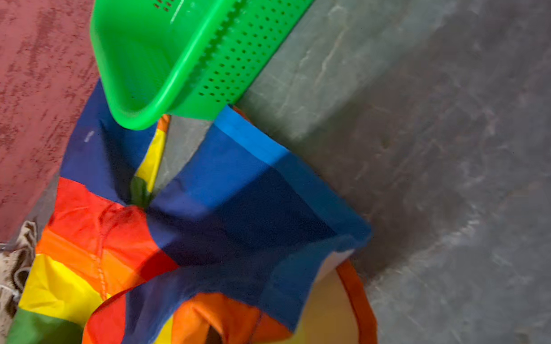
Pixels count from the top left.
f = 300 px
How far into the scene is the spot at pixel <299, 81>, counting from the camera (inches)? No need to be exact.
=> around 11 inches
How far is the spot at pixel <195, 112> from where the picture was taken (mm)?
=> around 270 millimeters
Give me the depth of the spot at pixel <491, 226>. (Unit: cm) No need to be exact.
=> around 18 centimeters
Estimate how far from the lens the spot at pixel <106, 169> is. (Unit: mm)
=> around 325 millimeters
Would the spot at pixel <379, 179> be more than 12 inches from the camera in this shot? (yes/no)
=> no
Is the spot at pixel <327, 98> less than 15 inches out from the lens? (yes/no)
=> yes
